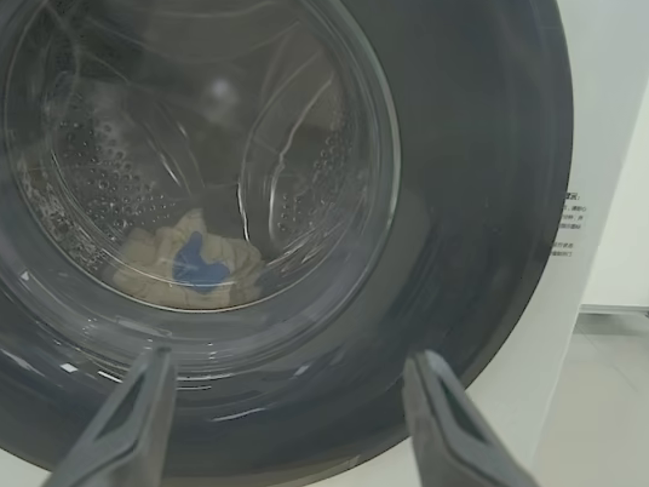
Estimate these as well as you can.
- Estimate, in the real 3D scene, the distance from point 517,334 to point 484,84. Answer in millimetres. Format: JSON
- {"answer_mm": 194}
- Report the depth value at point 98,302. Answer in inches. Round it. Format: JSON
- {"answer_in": 19}
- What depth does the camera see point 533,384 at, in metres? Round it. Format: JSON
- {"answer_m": 0.47}
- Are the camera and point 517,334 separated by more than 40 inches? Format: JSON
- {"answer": false}
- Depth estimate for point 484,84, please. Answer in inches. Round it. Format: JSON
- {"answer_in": 14}
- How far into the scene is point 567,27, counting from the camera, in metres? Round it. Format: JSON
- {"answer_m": 0.37}
